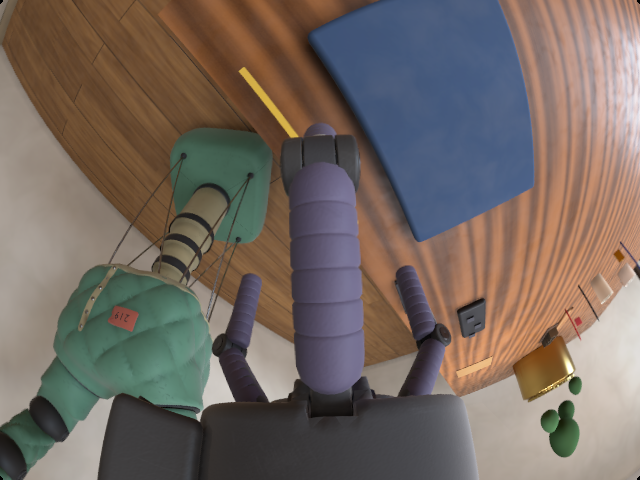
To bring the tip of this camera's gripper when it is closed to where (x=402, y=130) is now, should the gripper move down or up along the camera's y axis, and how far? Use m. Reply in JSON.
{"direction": "up", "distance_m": 0.114}

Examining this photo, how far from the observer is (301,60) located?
19.7cm

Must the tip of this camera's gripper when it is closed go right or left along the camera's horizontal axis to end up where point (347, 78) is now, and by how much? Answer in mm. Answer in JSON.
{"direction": "right", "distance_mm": 22}

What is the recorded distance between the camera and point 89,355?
0.258 m

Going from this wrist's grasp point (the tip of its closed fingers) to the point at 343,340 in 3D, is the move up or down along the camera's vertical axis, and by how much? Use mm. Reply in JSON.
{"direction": "down", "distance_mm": 17}

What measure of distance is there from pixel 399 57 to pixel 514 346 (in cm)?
130.1

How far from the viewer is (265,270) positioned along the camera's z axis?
1526mm

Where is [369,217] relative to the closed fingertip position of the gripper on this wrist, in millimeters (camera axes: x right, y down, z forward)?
(66, -32, 197)

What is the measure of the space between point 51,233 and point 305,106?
4.955 ft

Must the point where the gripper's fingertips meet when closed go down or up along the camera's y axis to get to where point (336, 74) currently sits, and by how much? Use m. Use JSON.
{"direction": "up", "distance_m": 0.154}

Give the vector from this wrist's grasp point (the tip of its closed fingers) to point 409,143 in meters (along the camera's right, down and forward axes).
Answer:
(0.092, -0.103, 0.096)

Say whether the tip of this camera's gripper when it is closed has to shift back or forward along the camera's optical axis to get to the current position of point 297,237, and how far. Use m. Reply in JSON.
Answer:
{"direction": "back", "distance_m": 0.089}

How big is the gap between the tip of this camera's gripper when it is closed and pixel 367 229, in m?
0.222

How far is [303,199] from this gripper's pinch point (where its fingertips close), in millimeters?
90

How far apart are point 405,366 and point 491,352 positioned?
199.5 centimetres

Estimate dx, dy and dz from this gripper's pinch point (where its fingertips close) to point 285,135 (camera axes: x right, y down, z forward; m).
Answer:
(-0.043, -0.119, 0.120)

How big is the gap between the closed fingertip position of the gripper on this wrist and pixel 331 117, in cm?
17.3

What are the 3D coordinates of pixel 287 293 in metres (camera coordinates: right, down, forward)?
(-0.235, 0.386, 1.689)

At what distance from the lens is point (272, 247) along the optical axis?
4.572ft

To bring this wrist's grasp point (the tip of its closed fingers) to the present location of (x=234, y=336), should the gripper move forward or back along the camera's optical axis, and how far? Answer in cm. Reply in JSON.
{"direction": "back", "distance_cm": 2.0}
